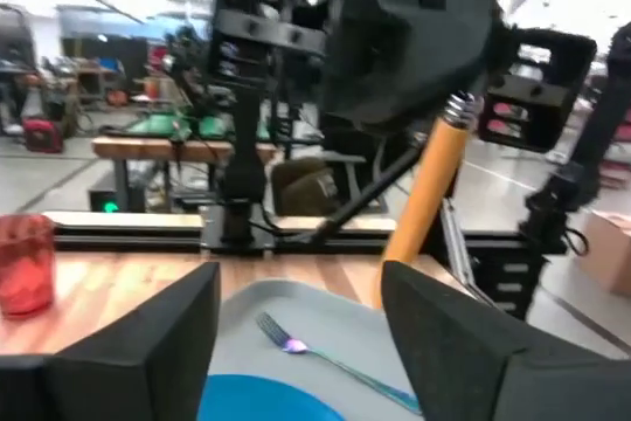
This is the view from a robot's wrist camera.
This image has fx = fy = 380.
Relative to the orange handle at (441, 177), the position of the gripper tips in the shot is lower.
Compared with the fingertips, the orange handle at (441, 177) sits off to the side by 73 millimetres to the right.
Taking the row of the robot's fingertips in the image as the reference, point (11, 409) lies below it.
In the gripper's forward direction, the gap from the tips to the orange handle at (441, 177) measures 84 millimetres.
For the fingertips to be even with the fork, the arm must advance 275 millimetres.
